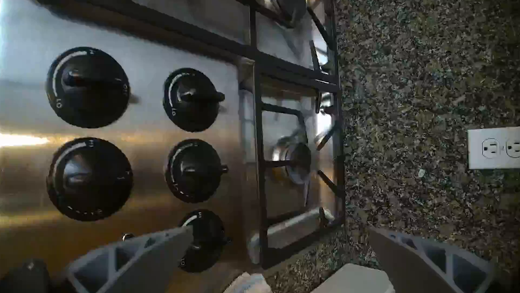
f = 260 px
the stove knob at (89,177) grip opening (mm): 67
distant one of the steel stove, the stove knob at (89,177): steel stove
